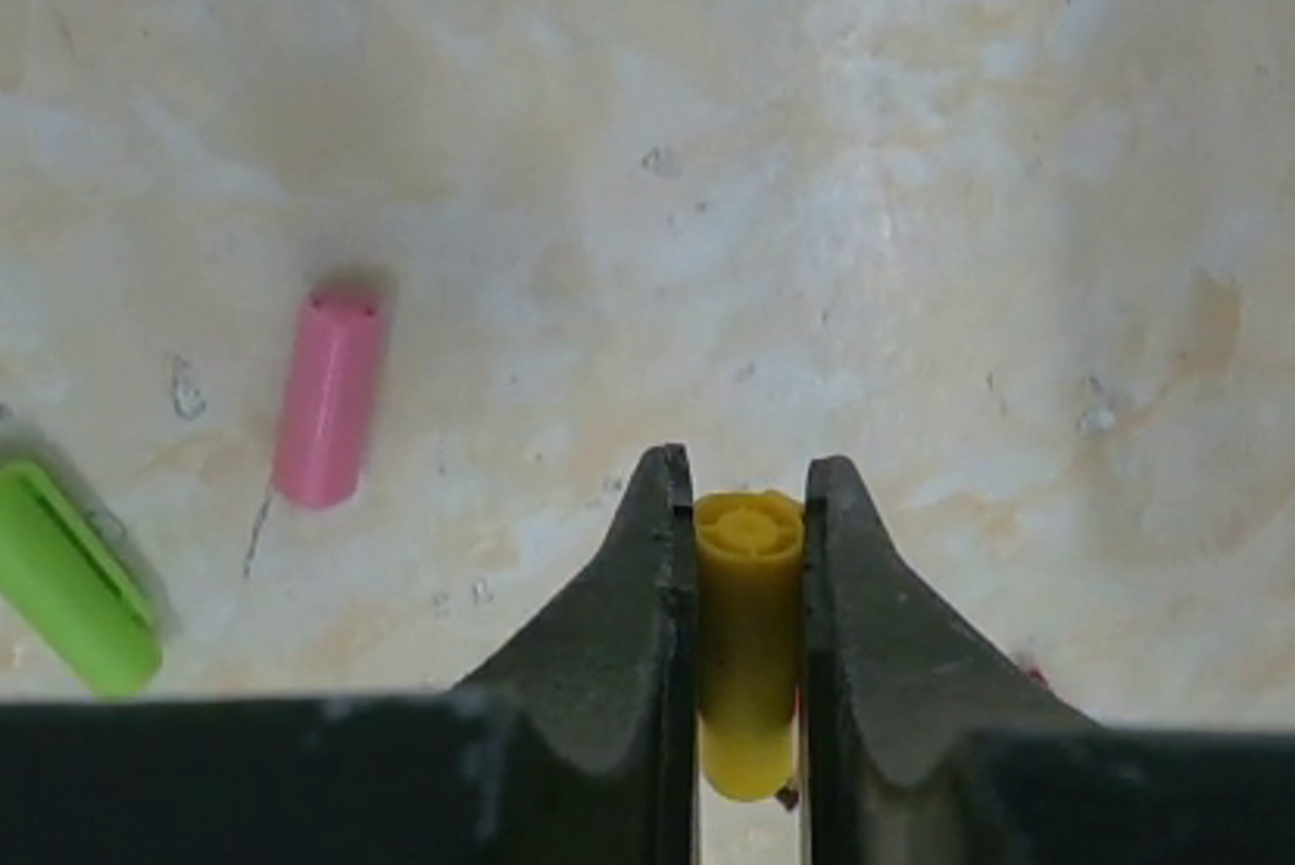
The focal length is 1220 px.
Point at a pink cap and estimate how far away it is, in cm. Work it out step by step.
Position in the image: (326, 398)
Edges: (312, 506), (350, 278)
Size in the image = √((350 - 312)² + (506 - 278)²) = 231 px
Actual size ≈ 3.5 cm
Depth = focal length × actual size / size in the image = 1220 × 3.5 / 231 = 18.5 cm
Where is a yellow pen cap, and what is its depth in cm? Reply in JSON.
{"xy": [747, 644], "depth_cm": 12.1}
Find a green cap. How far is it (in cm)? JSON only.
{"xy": [42, 573], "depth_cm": 17.6}
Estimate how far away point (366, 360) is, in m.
0.18
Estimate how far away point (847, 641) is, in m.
0.09
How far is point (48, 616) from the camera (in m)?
0.18
